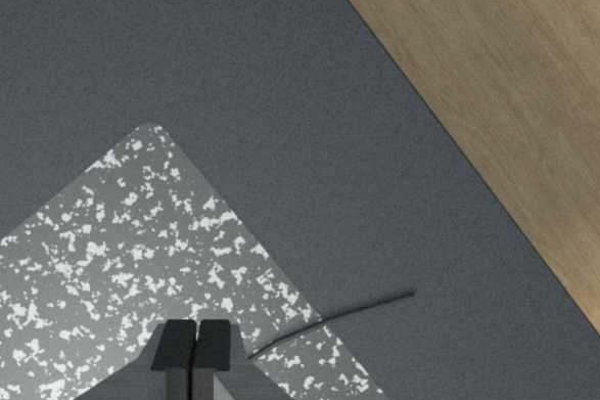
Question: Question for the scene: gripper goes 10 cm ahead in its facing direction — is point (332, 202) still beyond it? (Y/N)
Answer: Y

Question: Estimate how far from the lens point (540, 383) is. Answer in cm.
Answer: ~42.7 cm

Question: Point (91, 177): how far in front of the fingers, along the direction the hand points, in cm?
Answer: ~23.1 cm

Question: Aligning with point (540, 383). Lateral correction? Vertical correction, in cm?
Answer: Right: 23.6 cm, then down: 12.9 cm

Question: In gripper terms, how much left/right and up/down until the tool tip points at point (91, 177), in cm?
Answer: Left: 8.7 cm, then up: 2.6 cm

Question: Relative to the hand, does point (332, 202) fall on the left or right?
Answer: Right

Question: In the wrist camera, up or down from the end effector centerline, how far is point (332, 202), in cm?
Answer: Up: 0.8 cm

